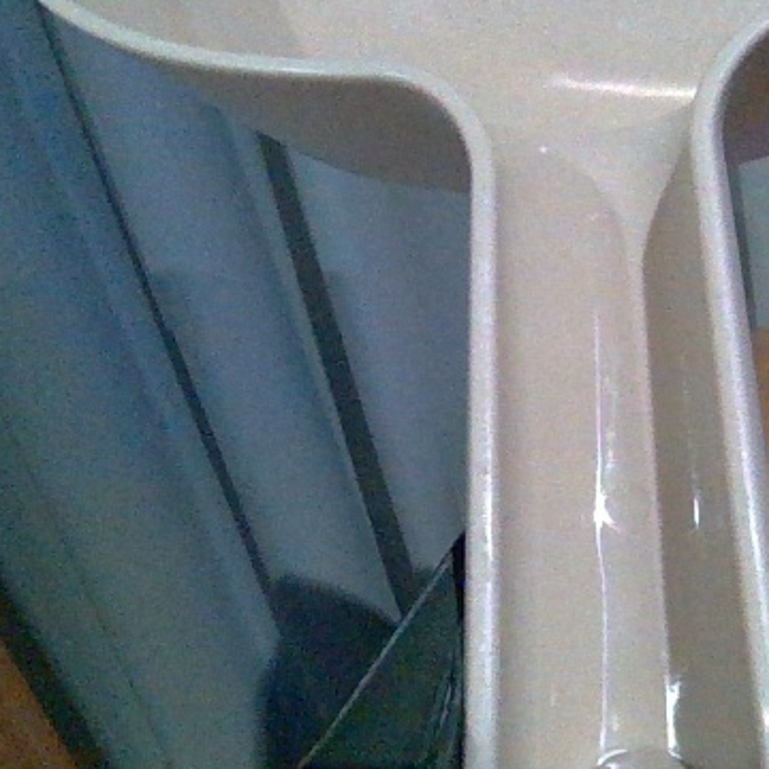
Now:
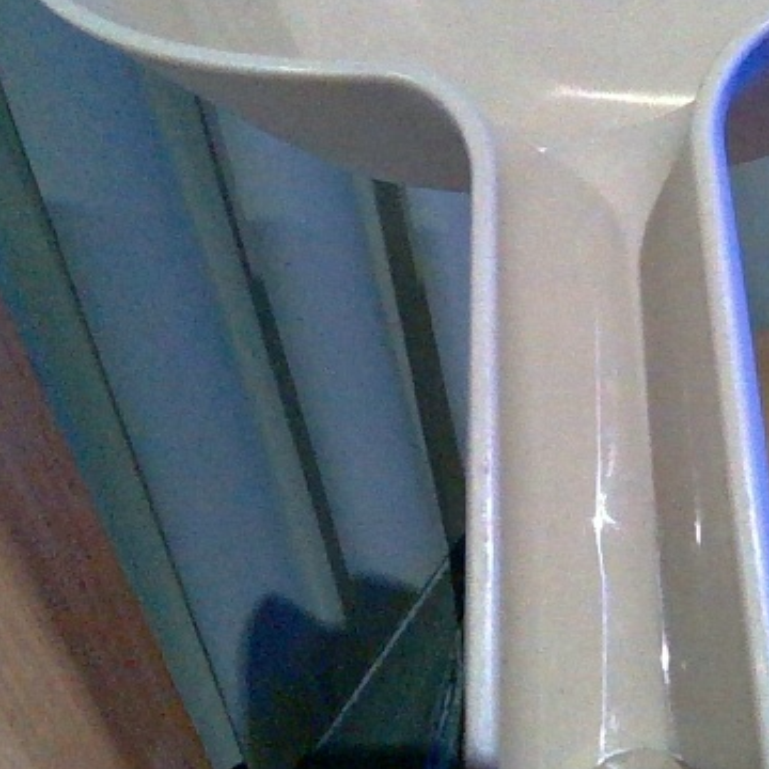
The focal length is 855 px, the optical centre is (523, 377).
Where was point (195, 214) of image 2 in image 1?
[101, 271]
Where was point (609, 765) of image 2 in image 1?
moved
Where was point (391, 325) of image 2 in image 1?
[313, 370]
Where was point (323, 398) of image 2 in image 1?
[247, 449]
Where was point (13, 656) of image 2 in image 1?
out of view
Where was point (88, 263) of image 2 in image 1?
out of view
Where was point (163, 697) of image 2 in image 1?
out of view
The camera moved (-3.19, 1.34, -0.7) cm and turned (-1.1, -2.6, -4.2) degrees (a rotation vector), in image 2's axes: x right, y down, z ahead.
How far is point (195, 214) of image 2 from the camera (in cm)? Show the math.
In image 1: (101, 271)
Lens distortion: small
Without the rotation = (101, 271) rotated by (1.1, 2.6, 4.2) degrees = (156, 228)
Shift in x = 156 - 195 = -39 px
Pixels from centre = 156 - 523 = -367 px
Depth = (focal length × move right - pixels from centre × move ahead) / shift = (855 × (-3.19) - (-367) × (-0.7)) / (-39) = (-2727.45 - 256.9) / (-39) = -2984.35 / (-39) = 76.5 cm
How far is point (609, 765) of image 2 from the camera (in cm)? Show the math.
In image 1: it moved, so can't triangulate
Depth by eye ≈ 8.0 cm
